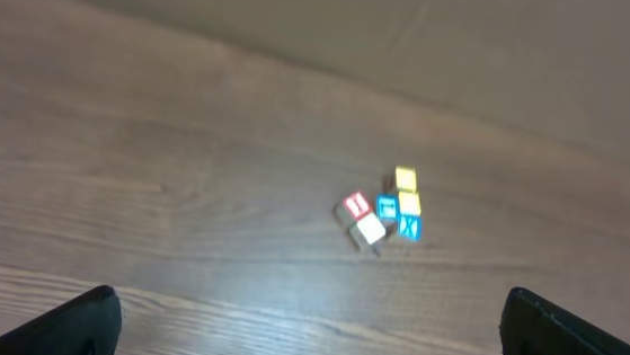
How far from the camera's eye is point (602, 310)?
0.547 meters

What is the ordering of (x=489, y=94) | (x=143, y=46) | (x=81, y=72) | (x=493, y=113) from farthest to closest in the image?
(x=493, y=113) → (x=489, y=94) → (x=143, y=46) → (x=81, y=72)

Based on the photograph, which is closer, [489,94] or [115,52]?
[115,52]

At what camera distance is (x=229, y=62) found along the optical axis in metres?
0.547

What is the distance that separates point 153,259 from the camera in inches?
15.62

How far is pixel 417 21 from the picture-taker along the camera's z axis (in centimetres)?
49.1

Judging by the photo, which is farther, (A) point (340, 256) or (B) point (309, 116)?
(B) point (309, 116)

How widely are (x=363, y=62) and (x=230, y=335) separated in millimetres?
421

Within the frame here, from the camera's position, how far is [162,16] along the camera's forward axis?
53.3 centimetres

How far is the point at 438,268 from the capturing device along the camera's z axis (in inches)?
19.55

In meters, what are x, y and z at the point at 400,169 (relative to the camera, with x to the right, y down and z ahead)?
(0.119, -0.011, 0.512)

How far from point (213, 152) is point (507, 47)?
42.8 centimetres

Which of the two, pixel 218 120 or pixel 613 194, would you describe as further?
pixel 613 194

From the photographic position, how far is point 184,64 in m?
0.521

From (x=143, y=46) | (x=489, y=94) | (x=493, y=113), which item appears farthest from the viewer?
(x=493, y=113)

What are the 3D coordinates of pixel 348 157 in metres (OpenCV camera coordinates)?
(0.049, -0.029, 0.533)

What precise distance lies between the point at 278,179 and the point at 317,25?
22.4 cm

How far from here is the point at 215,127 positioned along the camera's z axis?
0.491 meters

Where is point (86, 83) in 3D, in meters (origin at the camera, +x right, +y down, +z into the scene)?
(-0.296, -0.121, 0.464)

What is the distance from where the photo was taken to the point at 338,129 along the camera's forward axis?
0.551 meters

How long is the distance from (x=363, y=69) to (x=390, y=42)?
6.4 centimetres

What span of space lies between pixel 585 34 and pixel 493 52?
10.9cm

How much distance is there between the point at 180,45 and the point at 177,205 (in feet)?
0.829
